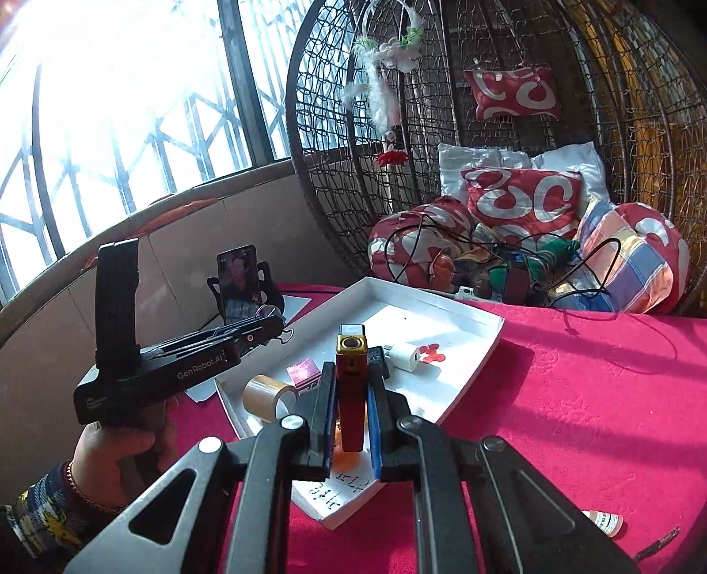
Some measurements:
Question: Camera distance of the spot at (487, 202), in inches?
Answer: 25.6 in

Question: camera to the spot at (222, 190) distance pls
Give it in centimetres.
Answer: 55.9 cm

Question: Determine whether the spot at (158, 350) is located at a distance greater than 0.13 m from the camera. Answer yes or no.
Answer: Yes

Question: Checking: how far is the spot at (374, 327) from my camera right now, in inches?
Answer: 16.1 in

